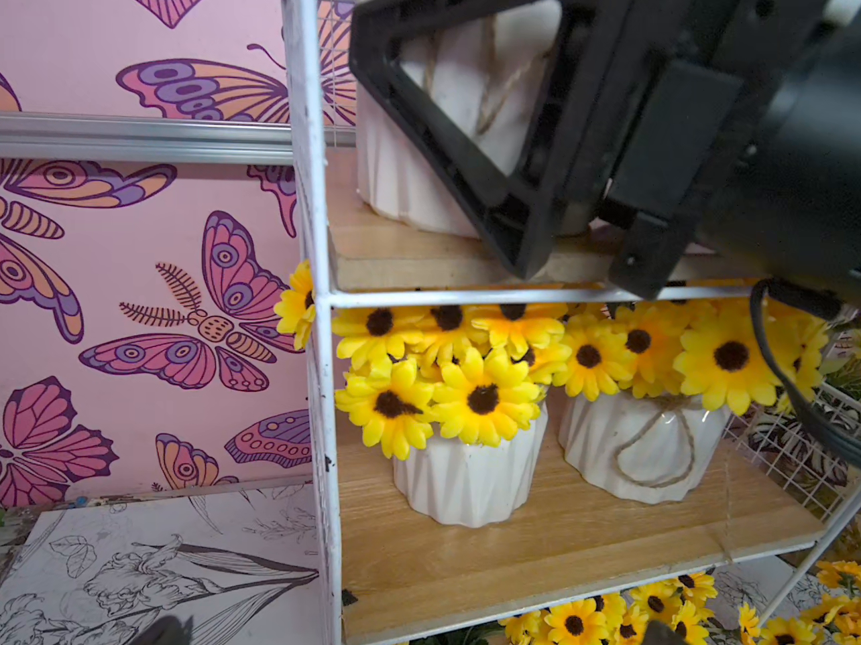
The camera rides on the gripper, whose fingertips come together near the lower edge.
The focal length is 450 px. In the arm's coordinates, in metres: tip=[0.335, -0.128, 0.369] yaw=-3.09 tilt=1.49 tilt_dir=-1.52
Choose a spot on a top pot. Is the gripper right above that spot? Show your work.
Top pot: at (404, 183)
Going straight down, the gripper lands: below the picture
Offset right in the picture ≈ -0.007 m
Offset up in the picture ≈ 0.099 m
Picture right, in the arm's axes = (cos(yaw), sin(yaw)) = (cos(-3.09), sin(-3.09)) = (-0.999, -0.052)
Picture up, in the arm's axes = (-sin(yaw), cos(yaw)) = (0.052, -0.999)
Move = offset right · picture right + offset up · picture up = -0.007 · (-0.999, -0.052) + 0.099 · (0.052, -0.999) = (0.012, -0.099) m
Goal = tip + move = (0.335, -0.128) + (0.012, -0.099) = (0.347, -0.227) m
Length of the move = √(0.012² + (-0.099)²) = 0.100 m
Lined up (within 0.02 m)? 0.100 ≥ 0.02, so no
